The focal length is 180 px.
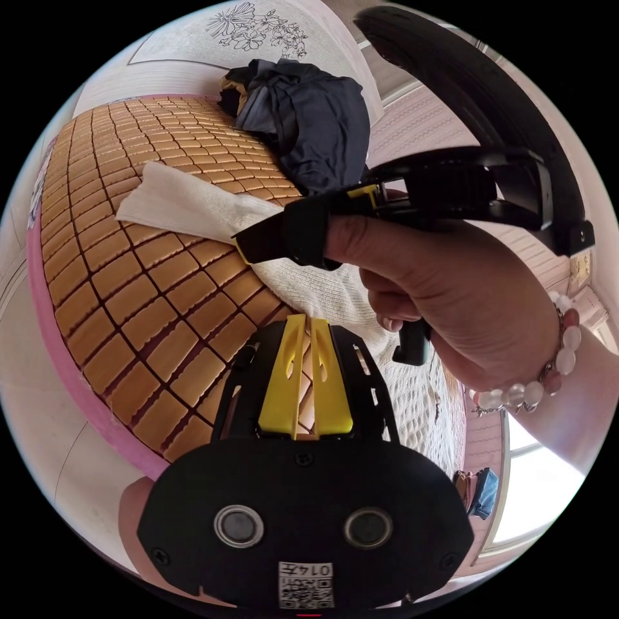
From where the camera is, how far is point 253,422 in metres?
0.060

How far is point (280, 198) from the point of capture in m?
0.274

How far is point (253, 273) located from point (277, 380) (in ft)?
0.444

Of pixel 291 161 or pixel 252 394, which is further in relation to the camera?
pixel 291 161

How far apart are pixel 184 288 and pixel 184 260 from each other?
28mm

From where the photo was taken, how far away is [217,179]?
18.8 cm

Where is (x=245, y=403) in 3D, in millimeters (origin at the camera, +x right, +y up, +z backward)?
(-27, -36, -65)

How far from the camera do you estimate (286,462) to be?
0.143 feet

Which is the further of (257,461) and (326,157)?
(326,157)

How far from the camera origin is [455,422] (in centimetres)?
72.6

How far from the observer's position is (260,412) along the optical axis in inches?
2.49

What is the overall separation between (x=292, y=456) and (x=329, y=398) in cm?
3.0

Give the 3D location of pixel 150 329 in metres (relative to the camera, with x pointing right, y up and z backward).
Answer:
(-0.114, -0.010, -0.097)

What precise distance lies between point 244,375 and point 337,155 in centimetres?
49.0

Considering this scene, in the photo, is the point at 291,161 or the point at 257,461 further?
the point at 291,161

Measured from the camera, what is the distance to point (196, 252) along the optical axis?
0.142m

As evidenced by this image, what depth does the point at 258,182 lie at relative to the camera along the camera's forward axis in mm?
246

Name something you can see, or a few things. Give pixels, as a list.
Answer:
- beige sweater (193, 209)
- bamboo mat (129, 270)
